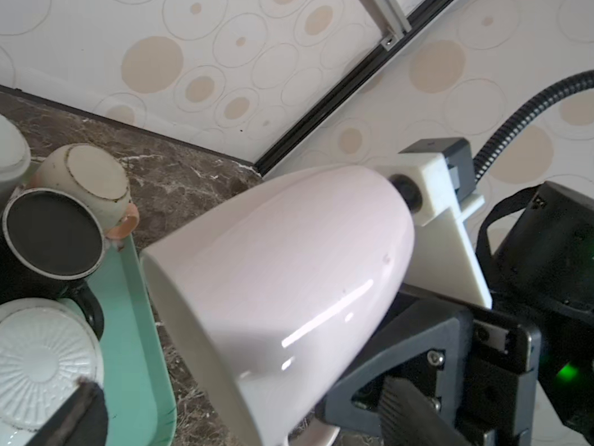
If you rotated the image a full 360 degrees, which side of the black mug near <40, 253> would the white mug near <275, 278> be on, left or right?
right
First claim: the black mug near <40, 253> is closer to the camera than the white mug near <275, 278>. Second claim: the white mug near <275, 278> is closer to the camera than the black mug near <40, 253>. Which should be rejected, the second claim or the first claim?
the first claim
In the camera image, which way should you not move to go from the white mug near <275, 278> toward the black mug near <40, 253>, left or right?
right
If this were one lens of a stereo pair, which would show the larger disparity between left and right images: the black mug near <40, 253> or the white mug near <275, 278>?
the white mug
